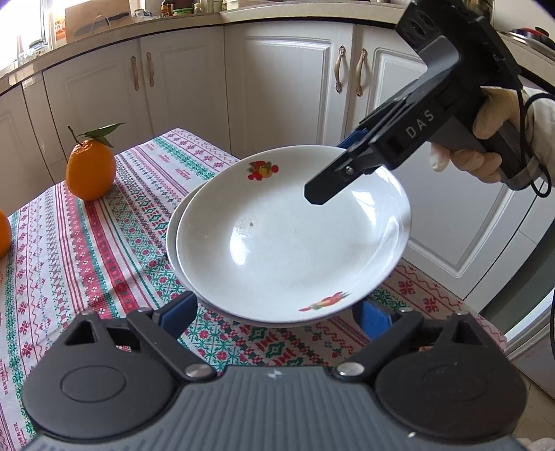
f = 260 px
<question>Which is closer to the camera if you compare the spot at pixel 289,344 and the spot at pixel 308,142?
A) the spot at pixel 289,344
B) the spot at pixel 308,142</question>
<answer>A)</answer>
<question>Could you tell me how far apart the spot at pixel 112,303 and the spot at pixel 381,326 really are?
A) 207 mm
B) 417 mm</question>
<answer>A)</answer>
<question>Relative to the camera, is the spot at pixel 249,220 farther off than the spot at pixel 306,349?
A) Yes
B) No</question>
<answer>A)</answer>
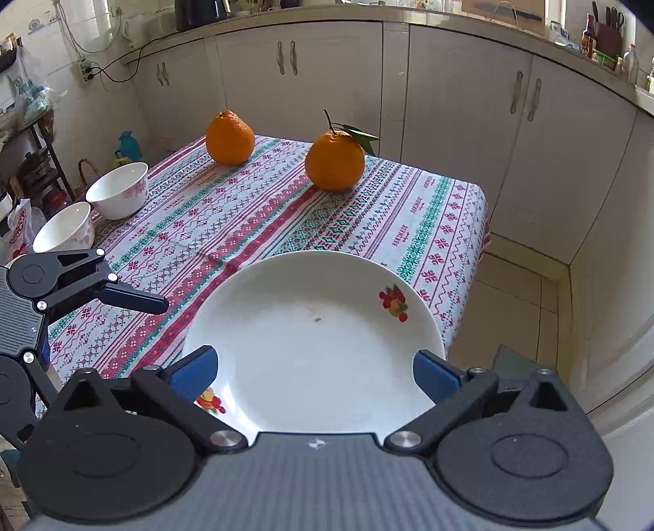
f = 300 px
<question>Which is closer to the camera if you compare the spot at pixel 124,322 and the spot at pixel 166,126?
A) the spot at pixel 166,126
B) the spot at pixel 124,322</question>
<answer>B)</answer>
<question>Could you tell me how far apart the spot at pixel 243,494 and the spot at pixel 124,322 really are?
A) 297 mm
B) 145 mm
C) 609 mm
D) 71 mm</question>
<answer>A)</answer>
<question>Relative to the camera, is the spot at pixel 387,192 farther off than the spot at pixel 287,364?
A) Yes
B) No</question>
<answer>A)</answer>
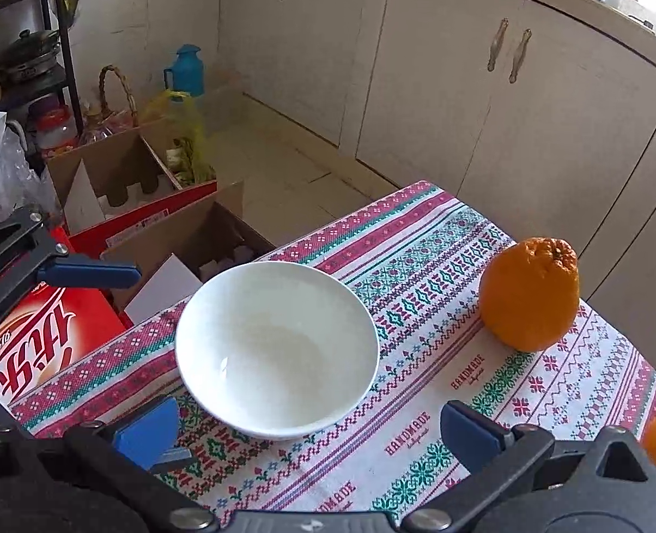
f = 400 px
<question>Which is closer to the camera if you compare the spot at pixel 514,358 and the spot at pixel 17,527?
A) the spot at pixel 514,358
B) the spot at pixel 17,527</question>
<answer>B)</answer>
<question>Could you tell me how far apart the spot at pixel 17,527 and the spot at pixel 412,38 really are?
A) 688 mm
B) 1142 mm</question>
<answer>B)</answer>
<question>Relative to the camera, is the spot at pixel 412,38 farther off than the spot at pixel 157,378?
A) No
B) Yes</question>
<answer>B)</answer>
